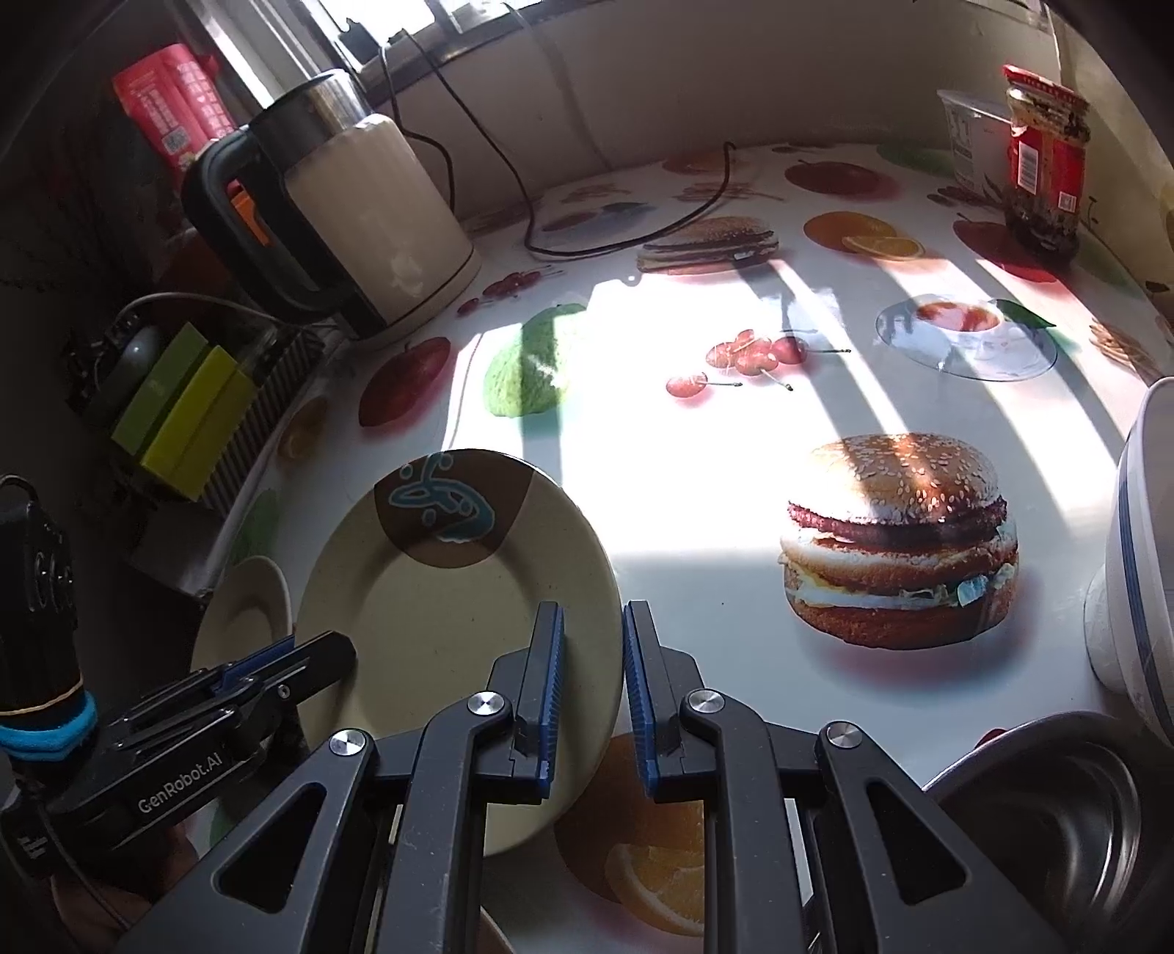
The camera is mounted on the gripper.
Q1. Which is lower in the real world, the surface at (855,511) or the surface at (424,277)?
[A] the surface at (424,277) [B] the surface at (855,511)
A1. B

